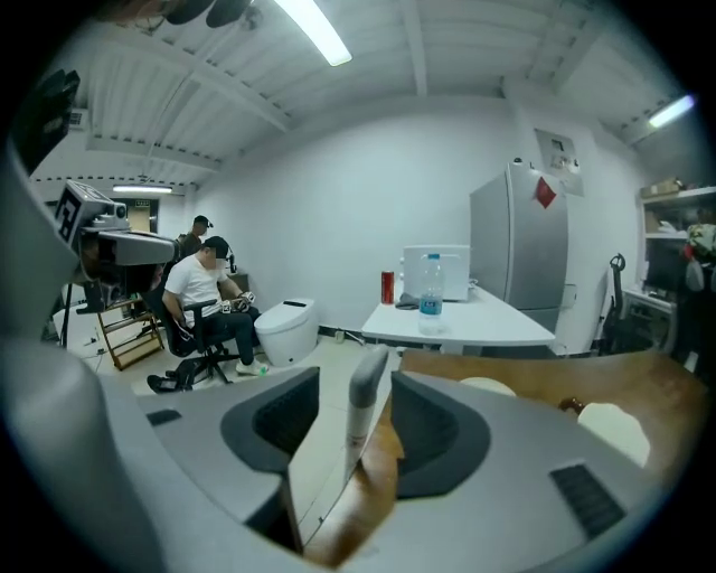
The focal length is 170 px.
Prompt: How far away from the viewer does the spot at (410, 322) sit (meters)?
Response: The spot at (410, 322) sits about 0.54 m away.

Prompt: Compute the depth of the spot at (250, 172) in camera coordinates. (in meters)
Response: It's 2.07 m away.

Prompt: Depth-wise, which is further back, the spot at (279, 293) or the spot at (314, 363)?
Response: The spot at (279, 293) sits farther back.

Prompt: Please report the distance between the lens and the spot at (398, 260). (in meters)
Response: It's about 1.58 m away.

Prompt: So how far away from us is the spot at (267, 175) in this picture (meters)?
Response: Estimated at 1.95 m.

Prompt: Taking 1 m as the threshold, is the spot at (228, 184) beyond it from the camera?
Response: Yes.

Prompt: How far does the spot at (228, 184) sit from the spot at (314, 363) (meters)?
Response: Just about 3.21 m.

